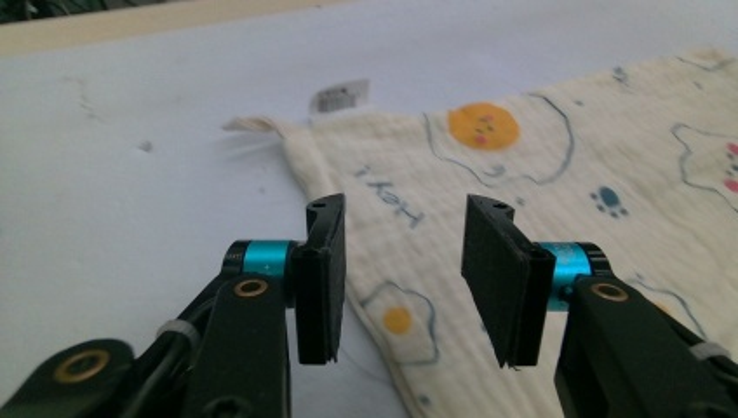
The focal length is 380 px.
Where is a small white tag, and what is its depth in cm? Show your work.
Location: (345, 96)
Edges: (309, 105), (367, 91)
Span in the image = sqrt((367 - 309)**2 + (105 - 91)**2) = 60 px
Actual span ~ 3.2 cm
Depth = focal length * actual span / span in the image = 380 * 3.2 / 60 = 20.3 cm
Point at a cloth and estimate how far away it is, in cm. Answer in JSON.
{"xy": [603, 152], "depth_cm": 19.1}
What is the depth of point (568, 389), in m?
0.069
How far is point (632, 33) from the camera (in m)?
0.266
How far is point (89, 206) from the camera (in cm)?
14.9
